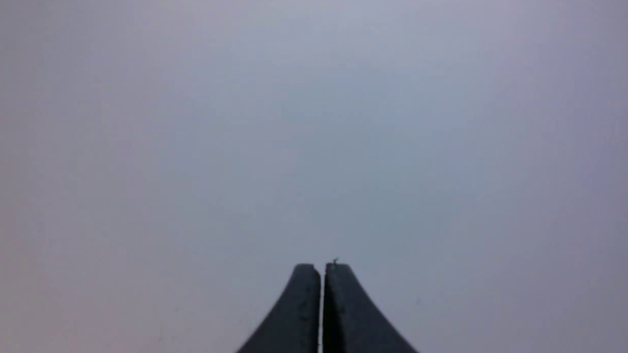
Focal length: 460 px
Question: How far away from the viewer does the point at (x=177, y=30) sit, in inches? Return JSON.
Answer: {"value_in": 13.4}

Question: Which of the two, the point at (x=238, y=62) or the point at (x=304, y=278), is further from the camera? Return JSON.
Answer: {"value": "point at (x=238, y=62)"}

Question: Give me the depth of the point at (x=293, y=341). Answer in inches. Return JSON.
Answer: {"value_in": 3.1}

Question: Tell me which of the point at (x=360, y=312) and the point at (x=295, y=22) is more distant from the lens. Return JSON.
Answer: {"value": "point at (x=295, y=22)"}

Question: What's the distance to the point at (x=383, y=327) from the camera position, in inches? Return JSON.
Answer: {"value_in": 3.3}

Question: how far between the point at (x=295, y=22) and the point at (x=293, y=341)
Answer in inches. Return JSON.
Answer: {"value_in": 11.5}

Question: Give me the direct distance from the point at (x=383, y=327) to the point at (x=177, y=30). Answer in inches. Return JSON.
Answer: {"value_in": 12.3}

